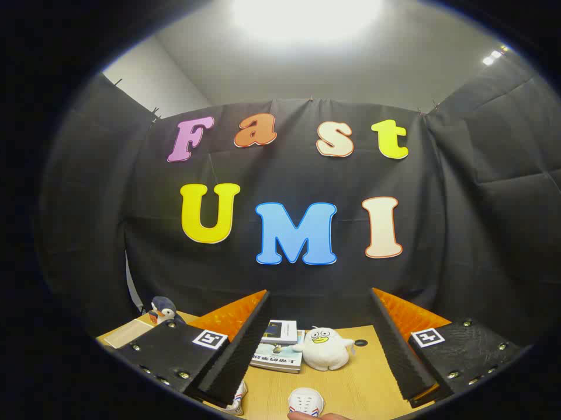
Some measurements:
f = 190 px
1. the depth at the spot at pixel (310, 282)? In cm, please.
78.0 cm
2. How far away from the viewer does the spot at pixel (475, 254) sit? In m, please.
0.441 m
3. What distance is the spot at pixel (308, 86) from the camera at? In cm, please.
164.4 cm
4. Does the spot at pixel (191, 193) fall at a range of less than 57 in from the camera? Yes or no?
yes
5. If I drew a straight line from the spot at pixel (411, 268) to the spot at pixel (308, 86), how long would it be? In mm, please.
2113 mm
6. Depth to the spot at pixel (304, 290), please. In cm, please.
78.0 cm
